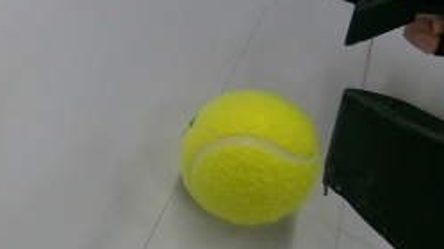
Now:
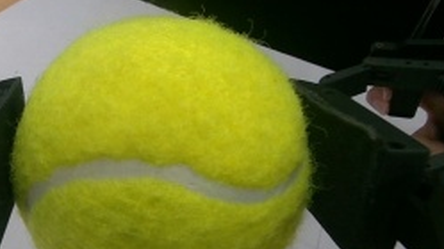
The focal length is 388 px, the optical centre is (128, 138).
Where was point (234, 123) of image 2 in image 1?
moved
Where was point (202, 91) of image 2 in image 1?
moved
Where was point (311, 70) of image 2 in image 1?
out of view
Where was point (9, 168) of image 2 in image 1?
on the gripper
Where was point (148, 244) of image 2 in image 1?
moved
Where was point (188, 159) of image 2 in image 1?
moved
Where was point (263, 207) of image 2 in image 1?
moved
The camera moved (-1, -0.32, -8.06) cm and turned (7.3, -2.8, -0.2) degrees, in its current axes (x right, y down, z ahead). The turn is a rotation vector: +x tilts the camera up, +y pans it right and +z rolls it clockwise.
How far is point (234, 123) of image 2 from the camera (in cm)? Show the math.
In image 1: it moved, so can't triangulate
Estimated depth ≈ 6.4 cm
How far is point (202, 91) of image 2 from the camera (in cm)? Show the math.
In image 1: it moved, so can't triangulate
Estimated depth ≈ 6.5 cm
